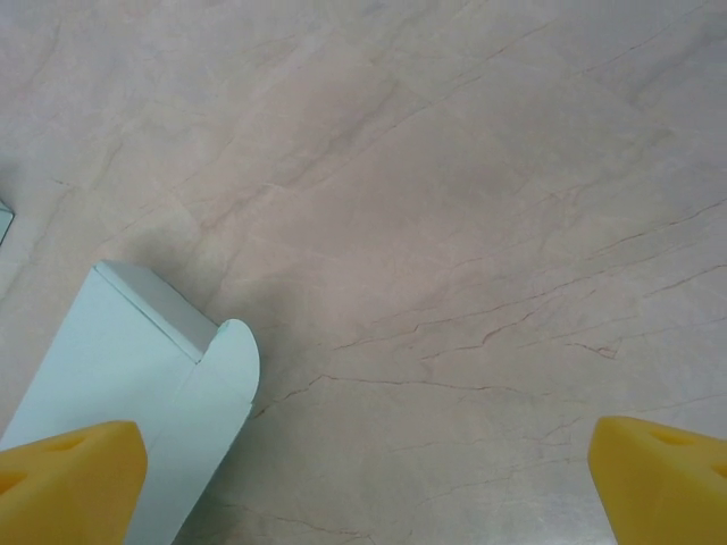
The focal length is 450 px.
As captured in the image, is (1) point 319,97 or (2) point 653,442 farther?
(1) point 319,97

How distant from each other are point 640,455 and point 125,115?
0.373 metres

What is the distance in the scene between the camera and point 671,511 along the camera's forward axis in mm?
70

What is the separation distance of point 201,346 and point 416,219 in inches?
5.30

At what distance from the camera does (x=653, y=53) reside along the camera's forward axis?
20.8 cm

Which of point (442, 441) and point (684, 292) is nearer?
point (684, 292)

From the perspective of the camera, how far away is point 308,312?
10.23 inches

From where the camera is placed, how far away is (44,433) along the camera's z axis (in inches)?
10.63

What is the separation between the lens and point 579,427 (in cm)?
20.3

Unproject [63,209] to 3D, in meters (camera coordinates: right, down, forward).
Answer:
(-0.232, -0.051, 0.348)

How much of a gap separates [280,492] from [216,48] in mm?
292

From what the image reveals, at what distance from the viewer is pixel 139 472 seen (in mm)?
93

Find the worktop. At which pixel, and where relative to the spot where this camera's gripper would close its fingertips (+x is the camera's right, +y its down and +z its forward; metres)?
[454, 227], offset (0.049, -0.059, 0.141)

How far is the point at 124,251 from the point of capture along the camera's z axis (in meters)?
0.319

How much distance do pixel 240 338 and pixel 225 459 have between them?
95mm

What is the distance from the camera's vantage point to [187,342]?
23.9 centimetres

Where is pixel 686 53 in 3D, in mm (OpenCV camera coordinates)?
(151, -101, 203)
